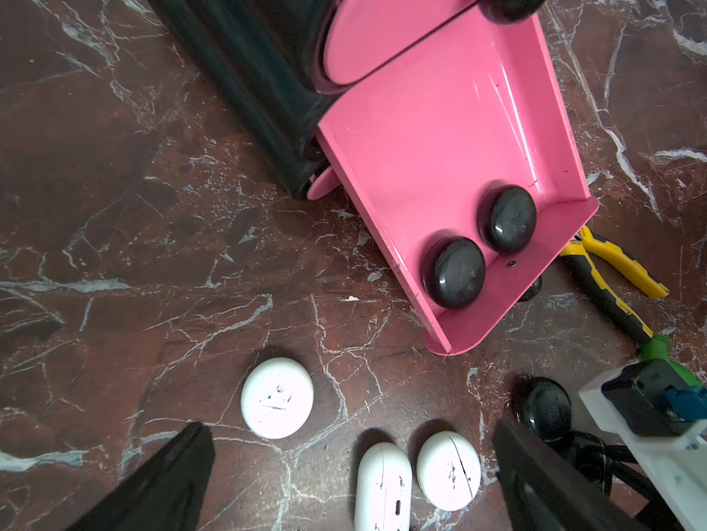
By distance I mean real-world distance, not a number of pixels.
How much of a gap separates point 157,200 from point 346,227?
14.5cm

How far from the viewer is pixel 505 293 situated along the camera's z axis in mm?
208

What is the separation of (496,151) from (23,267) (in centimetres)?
34.5

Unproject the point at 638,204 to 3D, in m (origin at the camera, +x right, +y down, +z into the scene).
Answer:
(0.315, -0.064, 0.329)

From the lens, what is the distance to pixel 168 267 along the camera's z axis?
0.217 metres

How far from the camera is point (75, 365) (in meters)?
0.197

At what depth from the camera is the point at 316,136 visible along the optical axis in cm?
15.5

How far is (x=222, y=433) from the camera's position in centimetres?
21.0

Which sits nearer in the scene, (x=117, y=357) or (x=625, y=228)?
(x=117, y=357)

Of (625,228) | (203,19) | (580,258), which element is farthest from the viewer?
(625,228)

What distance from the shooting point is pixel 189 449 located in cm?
8.3

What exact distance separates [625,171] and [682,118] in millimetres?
128

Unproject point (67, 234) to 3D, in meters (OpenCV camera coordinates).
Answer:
(-0.199, -0.020, 0.206)

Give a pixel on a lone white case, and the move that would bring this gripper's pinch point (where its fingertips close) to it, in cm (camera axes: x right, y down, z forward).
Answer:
(277, 397), offset (-5.1, 3.3, 10.6)

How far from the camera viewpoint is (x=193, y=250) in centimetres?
22.3

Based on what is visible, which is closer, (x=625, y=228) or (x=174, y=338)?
(x=174, y=338)

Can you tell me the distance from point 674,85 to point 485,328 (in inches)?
17.13

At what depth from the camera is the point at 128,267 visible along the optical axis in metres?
0.212
